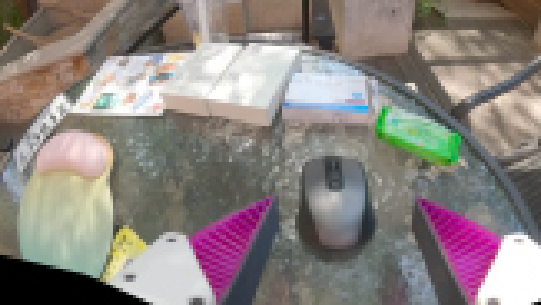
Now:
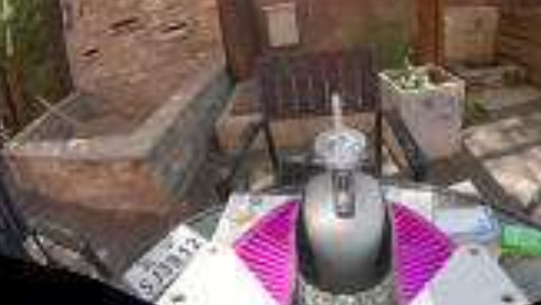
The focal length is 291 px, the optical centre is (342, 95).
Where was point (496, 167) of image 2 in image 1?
[445, 74]
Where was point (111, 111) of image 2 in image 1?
[70, 20]
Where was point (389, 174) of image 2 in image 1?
hidden
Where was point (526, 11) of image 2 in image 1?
out of view
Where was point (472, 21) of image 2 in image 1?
out of view
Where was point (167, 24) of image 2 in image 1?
out of view
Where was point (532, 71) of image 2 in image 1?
out of view
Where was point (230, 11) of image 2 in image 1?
out of view
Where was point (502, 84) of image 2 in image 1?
out of view
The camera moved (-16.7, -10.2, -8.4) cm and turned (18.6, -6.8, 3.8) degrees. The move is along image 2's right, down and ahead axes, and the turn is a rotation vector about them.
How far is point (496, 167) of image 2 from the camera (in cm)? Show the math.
In image 1: (445, 74)
Lens distortion: too large to triangulate
Estimated depth ≈ 162.2 cm
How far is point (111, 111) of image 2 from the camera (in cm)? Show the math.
In image 1: (70, 20)
Lens distortion: too large to triangulate
Estimated depth ≈ 295.5 cm
